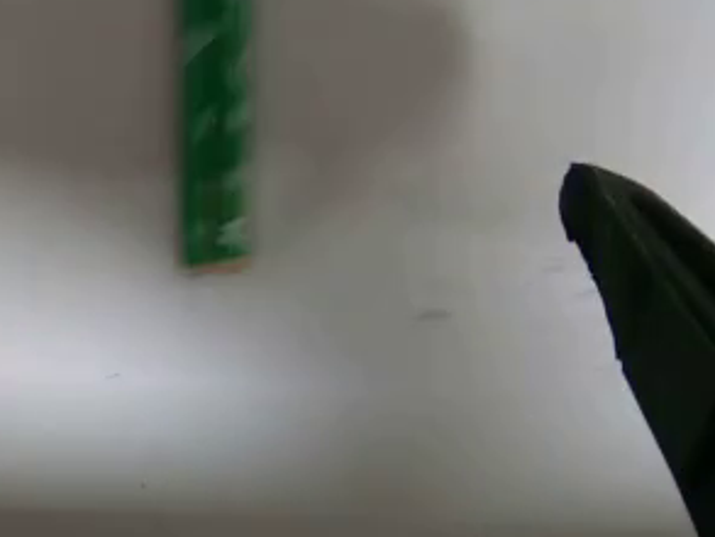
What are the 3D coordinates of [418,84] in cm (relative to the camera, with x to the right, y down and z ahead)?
(1.2, -3.8, 16.6)

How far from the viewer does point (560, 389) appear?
0.20 meters

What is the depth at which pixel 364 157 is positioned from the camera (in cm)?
17.0

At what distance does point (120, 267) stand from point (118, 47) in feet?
0.15

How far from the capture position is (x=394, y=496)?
0.20 meters

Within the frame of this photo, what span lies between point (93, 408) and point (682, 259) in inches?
4.87

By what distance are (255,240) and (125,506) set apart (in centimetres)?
7.1

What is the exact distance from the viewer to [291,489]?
0.19 metres

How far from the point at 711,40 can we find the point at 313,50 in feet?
0.27

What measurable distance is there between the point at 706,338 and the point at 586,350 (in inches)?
4.07

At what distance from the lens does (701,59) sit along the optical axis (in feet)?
0.58

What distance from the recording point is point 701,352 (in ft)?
0.32

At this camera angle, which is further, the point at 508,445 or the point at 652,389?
the point at 508,445

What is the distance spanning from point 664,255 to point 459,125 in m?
0.07

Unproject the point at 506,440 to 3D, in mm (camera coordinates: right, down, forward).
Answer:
(34, 40, 200)

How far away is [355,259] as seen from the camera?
0.18 meters

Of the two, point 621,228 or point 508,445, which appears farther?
point 508,445

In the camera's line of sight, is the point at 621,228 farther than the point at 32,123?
No

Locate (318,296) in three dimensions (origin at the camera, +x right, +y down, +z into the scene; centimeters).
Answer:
(-0.9, 0.6, 17.7)

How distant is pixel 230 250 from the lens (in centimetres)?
16.8

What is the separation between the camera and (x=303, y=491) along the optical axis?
0.19 metres
